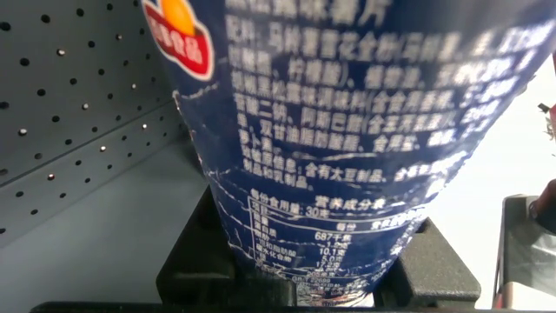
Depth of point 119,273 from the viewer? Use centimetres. Around 21.7 cm.
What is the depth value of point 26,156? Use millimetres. Around 201 mm.
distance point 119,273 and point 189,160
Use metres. Around 0.129 m.
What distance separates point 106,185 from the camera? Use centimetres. Around 26.7 cm.
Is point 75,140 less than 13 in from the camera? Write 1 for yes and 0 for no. 1
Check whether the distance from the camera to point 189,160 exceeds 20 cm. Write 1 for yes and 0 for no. 1
